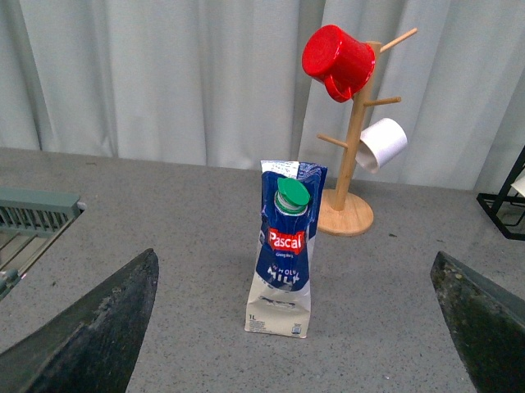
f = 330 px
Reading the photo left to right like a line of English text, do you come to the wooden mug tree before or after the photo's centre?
After.

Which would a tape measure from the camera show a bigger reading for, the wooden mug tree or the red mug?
The wooden mug tree.

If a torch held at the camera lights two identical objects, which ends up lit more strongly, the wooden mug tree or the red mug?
The red mug.

